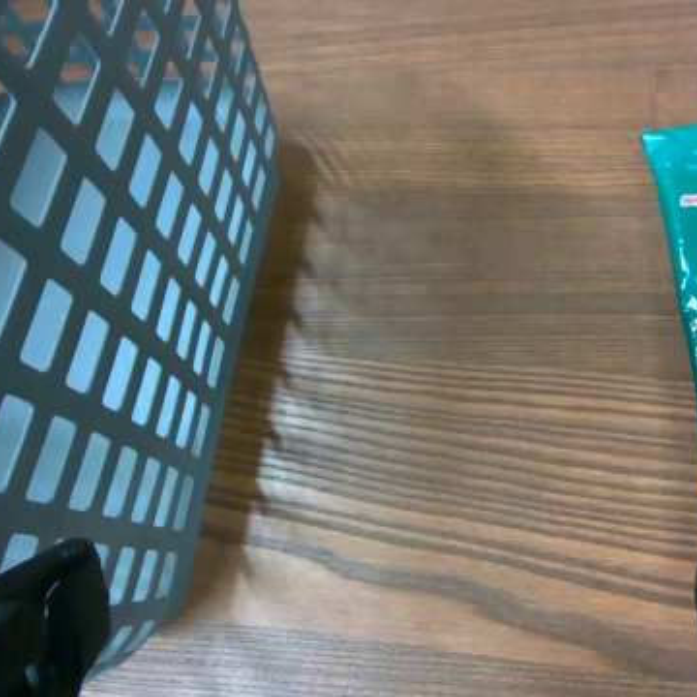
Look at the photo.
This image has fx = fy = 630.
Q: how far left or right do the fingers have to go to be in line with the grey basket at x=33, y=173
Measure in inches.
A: Something like 4.2 in left.
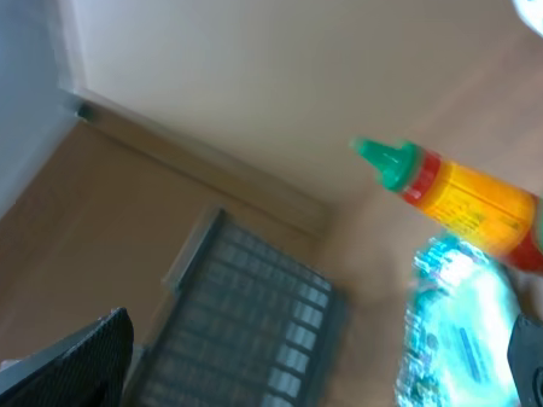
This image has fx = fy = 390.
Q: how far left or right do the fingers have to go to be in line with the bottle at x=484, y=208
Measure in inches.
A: Something like 4.7 in right.
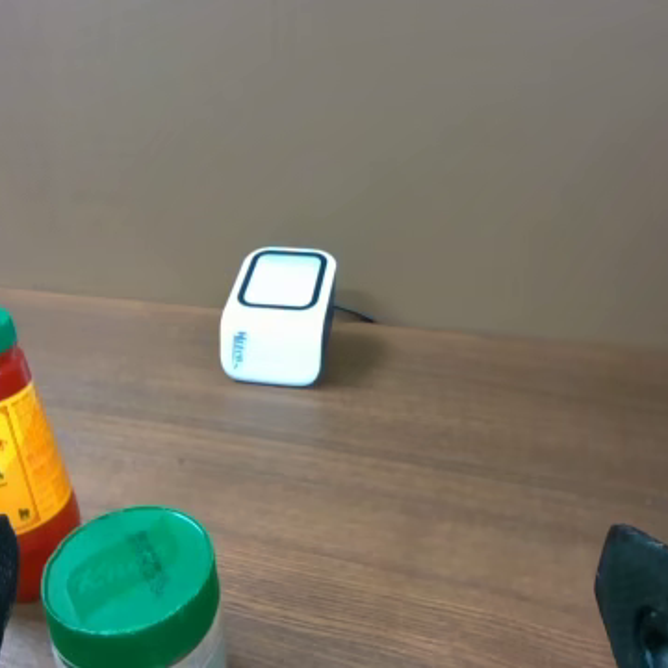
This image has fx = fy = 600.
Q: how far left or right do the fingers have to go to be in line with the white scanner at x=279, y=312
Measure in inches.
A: Something like 1.1 in left.
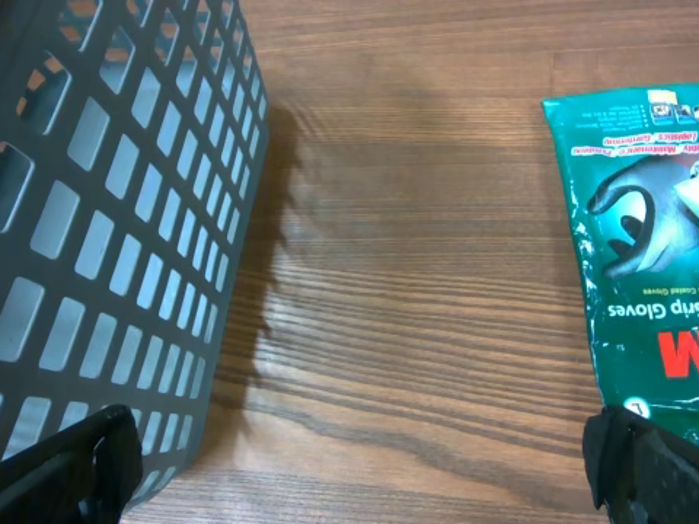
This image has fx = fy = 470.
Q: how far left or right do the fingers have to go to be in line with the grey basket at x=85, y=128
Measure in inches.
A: Something like 4.2 in left.
